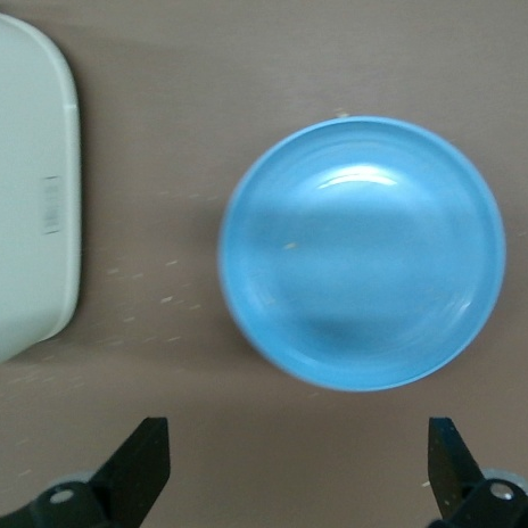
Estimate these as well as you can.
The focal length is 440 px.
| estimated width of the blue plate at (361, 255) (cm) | 20.0 |
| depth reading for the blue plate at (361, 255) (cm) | 33.0 |
